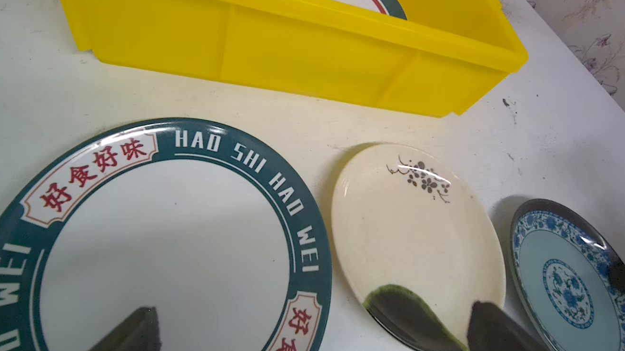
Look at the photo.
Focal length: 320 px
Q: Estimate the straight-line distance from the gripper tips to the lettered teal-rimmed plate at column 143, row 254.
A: About 13.7 centimeters.
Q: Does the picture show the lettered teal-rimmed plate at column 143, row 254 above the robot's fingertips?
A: Yes.
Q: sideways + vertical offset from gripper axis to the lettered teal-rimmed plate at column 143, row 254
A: 9.9 centimeters left, 5.2 centimeters down.
